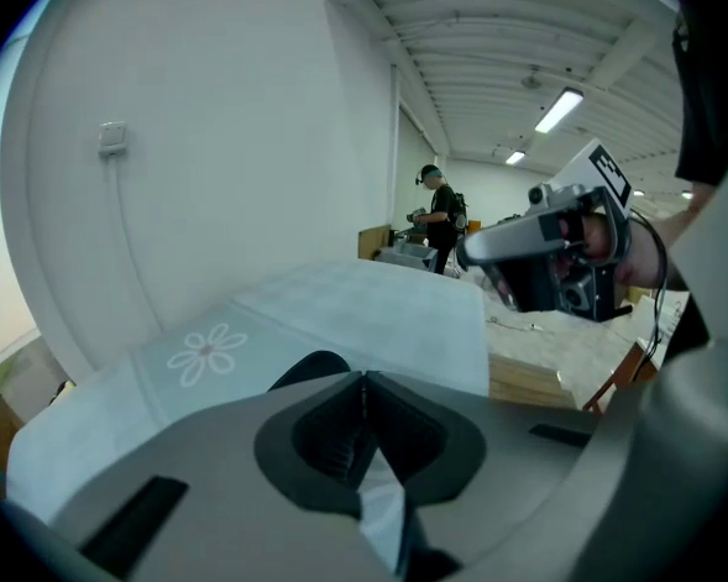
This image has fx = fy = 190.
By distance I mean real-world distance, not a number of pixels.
range pixel (x=326, y=356) to pixel (x=225, y=169): 708 millimetres
pixel (x=321, y=219) distance from lens: 997 millimetres
camera-to-pixel (x=408, y=164) distance: 2411 millimetres
range to pixel (x=469, y=153): 3536 millimetres
